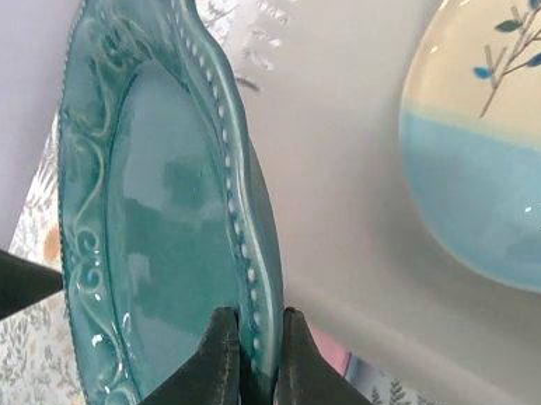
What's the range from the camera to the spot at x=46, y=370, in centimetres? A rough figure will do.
about 63 centimetres
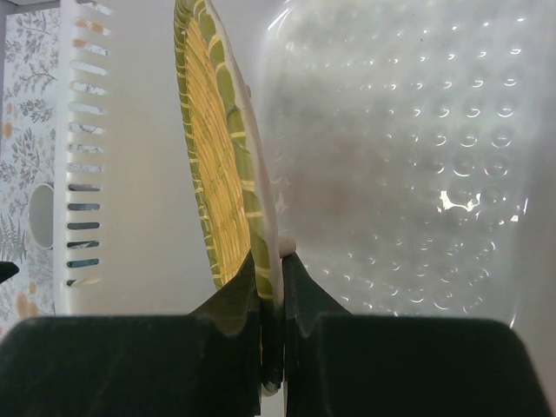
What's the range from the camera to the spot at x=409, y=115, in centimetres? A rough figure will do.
about 24 centimetres
